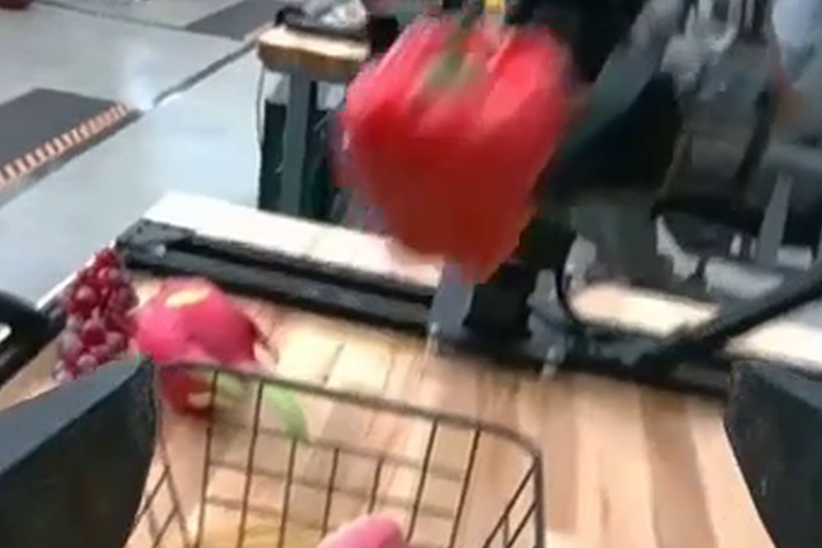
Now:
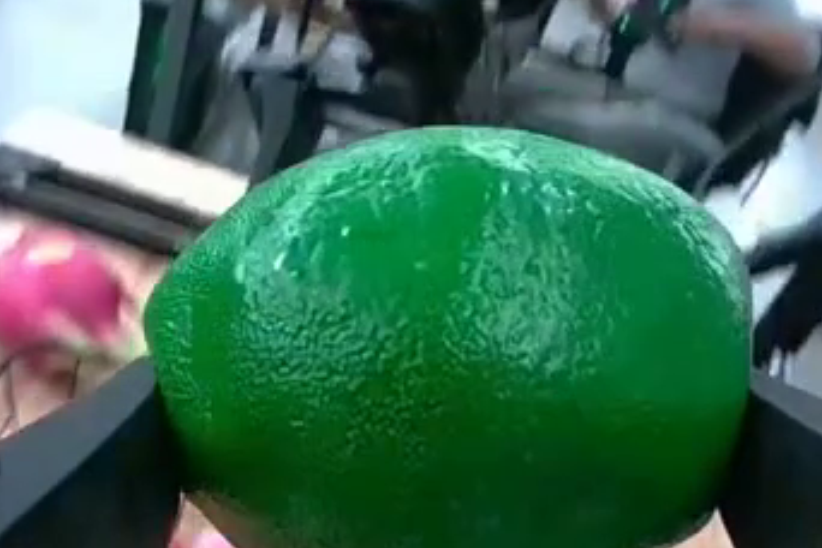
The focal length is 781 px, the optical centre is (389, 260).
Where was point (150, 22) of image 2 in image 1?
[271, 125]
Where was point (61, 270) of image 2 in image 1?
[197, 310]
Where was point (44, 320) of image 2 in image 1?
[185, 358]
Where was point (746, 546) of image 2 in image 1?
on the gripper
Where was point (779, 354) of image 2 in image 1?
out of view
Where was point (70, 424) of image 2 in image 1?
on the gripper
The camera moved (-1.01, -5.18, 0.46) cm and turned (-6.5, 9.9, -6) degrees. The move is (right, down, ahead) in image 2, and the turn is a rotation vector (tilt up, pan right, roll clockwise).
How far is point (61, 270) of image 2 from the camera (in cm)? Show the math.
Match in image 1: (197, 310)
Lens distortion: small
Without the rotation = (197, 310) rotated by (6.5, -9.9, 6) degrees = (46, 193)
Shift in y = 193 − 270 = -77 px
Pixels from centre = 193 − 260 = -67 px
Depth = (focal length × move down − pixels from centre × move ahead) / shift = (781 × (-5.18) − (-67) × 0.46) / (-77) = (-4045.58 − (-30.82)) / (-77) = -4014.76 / (-77) = 52.1 cm
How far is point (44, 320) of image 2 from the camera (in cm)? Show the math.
Match in image 1: (185, 358)
Lens distortion: small
Without the rotation = (185, 358) rotated by (6.5, -9.9, 6) degrees = (29, 242)
Shift in y = 242 − 320 = -78 px
Pixels from centre = 242 − 260 = -18 px
Depth = (focal length × move down − pixels from centre × move ahead) / shift = (781 × (-5.18) − (-18) × 0.46) / (-78) = (-4045.58 − (-8.28)) / (-78) = -4037.3 / (-78) = 51.8 cm
